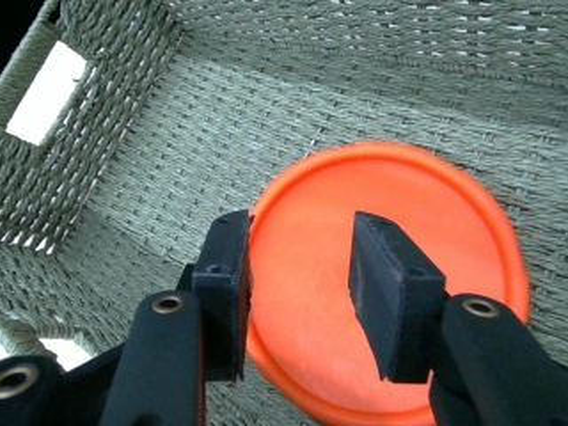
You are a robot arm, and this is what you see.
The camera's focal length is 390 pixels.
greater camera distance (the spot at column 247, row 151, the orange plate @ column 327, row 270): spot at column 247, row 151
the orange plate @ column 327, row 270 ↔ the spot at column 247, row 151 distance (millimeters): 120
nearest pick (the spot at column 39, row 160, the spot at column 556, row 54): spot at column 556, row 54
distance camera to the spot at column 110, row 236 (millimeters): 324
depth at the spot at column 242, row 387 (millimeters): 238
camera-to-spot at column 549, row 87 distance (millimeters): 224
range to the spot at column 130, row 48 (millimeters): 326
